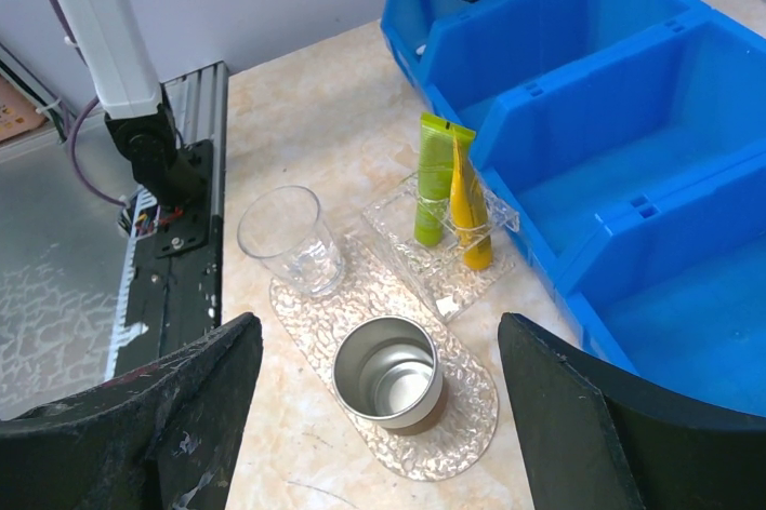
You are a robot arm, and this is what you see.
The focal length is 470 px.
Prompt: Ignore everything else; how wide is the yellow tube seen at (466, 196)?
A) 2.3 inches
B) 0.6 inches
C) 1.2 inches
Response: C

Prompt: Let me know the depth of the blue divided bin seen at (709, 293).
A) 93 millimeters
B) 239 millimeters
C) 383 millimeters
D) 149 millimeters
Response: C

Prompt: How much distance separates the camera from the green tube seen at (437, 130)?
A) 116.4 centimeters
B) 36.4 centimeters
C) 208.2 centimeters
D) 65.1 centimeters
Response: B

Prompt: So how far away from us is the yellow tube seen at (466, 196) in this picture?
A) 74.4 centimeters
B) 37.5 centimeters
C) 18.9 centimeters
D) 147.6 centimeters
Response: B

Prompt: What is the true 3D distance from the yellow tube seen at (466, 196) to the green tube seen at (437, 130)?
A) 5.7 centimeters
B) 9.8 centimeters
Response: A

